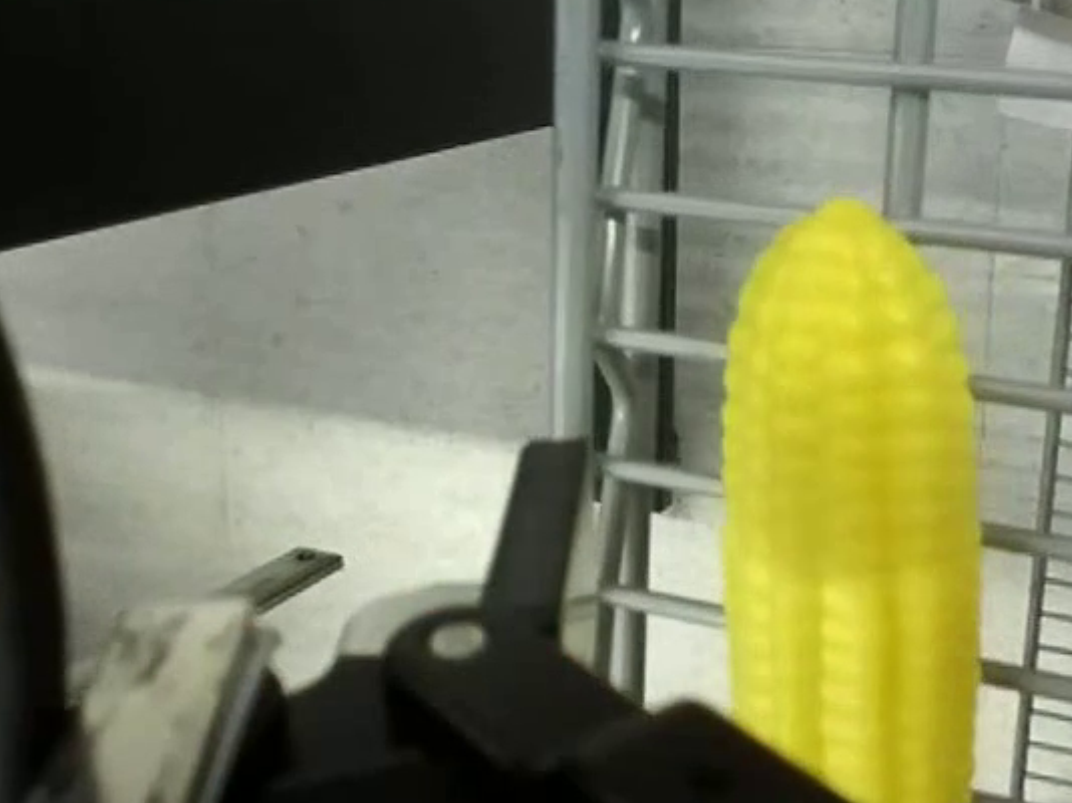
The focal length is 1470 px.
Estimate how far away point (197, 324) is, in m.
1.13
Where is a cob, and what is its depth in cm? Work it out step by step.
Position in the image: (852, 500)
Edge pixels: (725, 515), (978, 515)
Size in pixels = 978 - 725 = 253 px
Physical size ≈ 3.1 cm
Distance = focal length · physical size / size in pixels = 1470 · 3.1 / 253 = 18.0 cm
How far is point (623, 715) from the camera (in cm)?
9.9
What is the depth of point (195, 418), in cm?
115.2
